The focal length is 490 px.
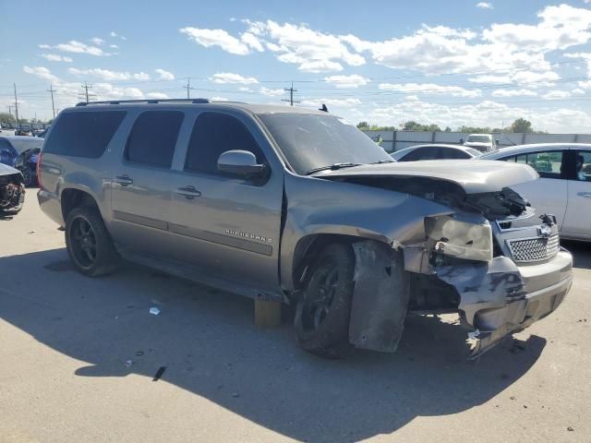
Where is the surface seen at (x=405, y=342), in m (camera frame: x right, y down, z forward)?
(0.95, 1.04, 4.25)

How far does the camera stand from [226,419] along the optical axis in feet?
10.0

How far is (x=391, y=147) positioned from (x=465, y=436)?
41855 millimetres

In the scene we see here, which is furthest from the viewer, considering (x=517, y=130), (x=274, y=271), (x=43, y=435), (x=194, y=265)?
(x=517, y=130)

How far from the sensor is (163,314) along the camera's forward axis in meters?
4.80

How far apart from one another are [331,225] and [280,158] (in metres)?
0.81

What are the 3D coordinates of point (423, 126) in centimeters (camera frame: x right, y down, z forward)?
(2014, -1490, 7788)

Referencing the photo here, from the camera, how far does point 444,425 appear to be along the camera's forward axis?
9.92ft

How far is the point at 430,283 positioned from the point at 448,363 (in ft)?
2.40

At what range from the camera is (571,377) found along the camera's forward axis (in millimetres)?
3643

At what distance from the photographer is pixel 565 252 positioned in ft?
13.7

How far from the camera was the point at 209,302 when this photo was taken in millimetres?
5145

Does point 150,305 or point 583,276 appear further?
point 583,276

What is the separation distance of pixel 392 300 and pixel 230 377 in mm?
1293

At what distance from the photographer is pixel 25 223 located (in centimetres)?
959

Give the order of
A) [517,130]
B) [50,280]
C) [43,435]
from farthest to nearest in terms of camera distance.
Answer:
1. [517,130]
2. [50,280]
3. [43,435]

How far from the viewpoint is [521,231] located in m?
3.67

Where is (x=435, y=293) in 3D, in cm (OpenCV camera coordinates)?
(104, 54, 369)

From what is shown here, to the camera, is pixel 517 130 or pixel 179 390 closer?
pixel 179 390

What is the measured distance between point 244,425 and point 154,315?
209 centimetres

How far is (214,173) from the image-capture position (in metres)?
4.54

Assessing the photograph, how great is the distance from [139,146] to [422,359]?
3.57m

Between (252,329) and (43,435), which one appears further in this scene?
(252,329)
